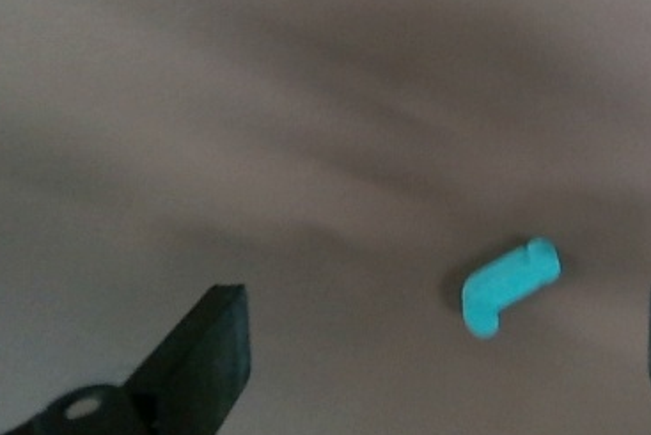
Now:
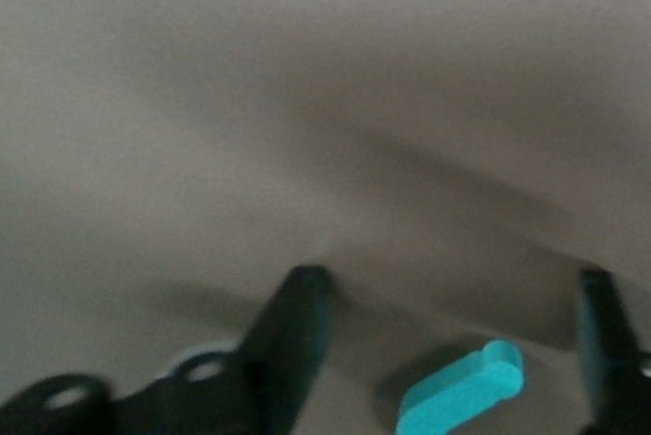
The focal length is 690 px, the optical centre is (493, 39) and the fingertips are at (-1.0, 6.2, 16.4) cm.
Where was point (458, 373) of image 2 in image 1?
[508, 261]
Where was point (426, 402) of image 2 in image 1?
[484, 283]
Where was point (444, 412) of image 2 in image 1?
[498, 291]
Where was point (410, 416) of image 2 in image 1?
[472, 294]
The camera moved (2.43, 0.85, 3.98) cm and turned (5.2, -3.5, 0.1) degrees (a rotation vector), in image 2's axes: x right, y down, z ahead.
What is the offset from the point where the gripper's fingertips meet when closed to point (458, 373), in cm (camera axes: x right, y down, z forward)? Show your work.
In image 1: (508, 261)
Lens distortion: small
Corrected for the turn = (508, 261) rotated by (-5.2, 3.5, -0.1) degrees = (552, 333)
Shift in x = 552 - 458 = 94 px
Pixels from centre = 552 - 493 = 59 px
Depth = (focal length · move right - pixels from centre · move ahead) / shift = (690 · 2.43 - 59 · 3.98) / 94 = (1676.7 - 234.82) / 94 = 1441.88 / 94 = 15.3 cm
Right of the camera = (x - centre x) · depth / focal length = (458 - 493) · 15.3 / 690 = -0.8 cm
Down from the camera = (y - centre y) · depth / focal length = (373 - 39) · 15.3 / 690 = 7.4 cm
Offset = (right, down, depth) - fingertips = (-0.8, 7.4, 15.3) - (-1.0, 6.2, 16.4) = (0.2, 1.2, -1.1) cm
Between the fingers? maybe
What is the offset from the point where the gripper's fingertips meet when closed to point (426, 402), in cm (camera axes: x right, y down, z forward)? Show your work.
In image 1: (484, 283)
Lens distortion: small
Corrected for the turn = (484, 283) rotated by (-5.2, 3.5, -0.1) degrees = (527, 356)
Shift in x = 527 - 426 = 101 px
Pixels from centre = 527 - 493 = 34 px
Depth = (focal length · move right - pixels from centre · move ahead) / shift = (690 · 2.43 - 34 · 3.98) / 101 = (1676.7 - 135.32) / 101 = 1541.38 / 101 = 15.3 cm
Right of the camera = (x - centre x) · depth / focal length = (426 - 493) · 15.3 / 690 = -1.5 cm
Down from the camera = (y - centre y) · depth / focal length = (402 - 39) · 15.3 / 690 = 8.0 cm
Offset = (right, down, depth) - fingertips = (-1.5, 8.0, 15.3) - (-1.0, 6.2, 16.4) = (-0.5, 1.8, -1.1) cm
Between the fingers? maybe
